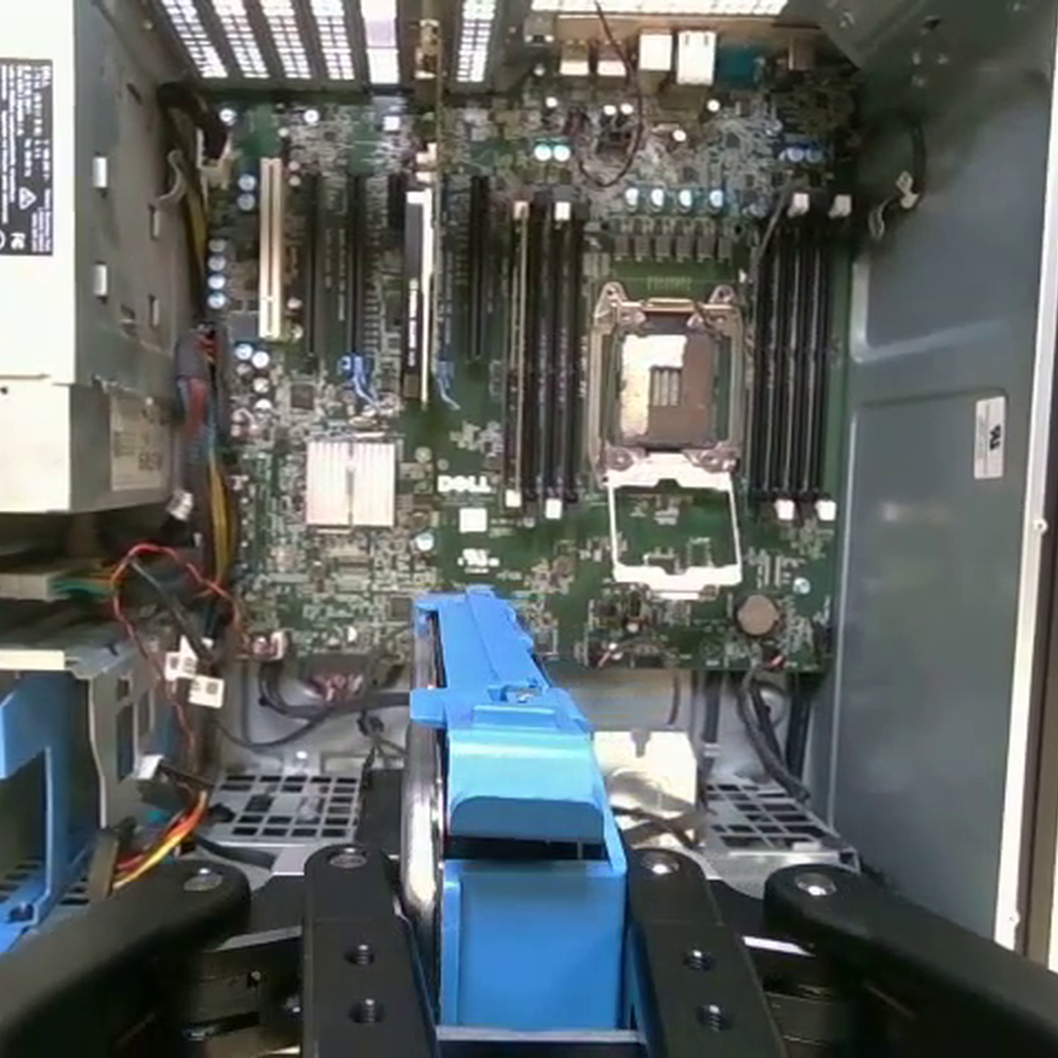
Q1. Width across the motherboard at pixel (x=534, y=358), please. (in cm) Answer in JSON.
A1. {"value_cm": 31}

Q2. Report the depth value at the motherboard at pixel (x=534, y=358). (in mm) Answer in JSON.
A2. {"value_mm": 437}

